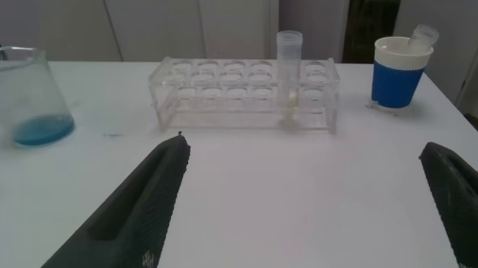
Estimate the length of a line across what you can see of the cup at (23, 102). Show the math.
True size ≈ 12.4 cm
Edges: (0, 48), (42, 145)
Size in pixels = √((42 - 0)² + (145 - 48)²) = 106 px
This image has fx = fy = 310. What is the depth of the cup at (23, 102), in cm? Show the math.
Depth = focal length × true size / size in pixels = 310 × 12.4 / 106 = 36.3 cm
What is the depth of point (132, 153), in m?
0.381
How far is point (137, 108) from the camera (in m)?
0.467
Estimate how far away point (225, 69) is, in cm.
42.4
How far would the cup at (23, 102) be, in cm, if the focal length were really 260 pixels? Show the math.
Depth = focal length × true size / size in pixels = 260 × 12.4 / 106 = 30.4 cm
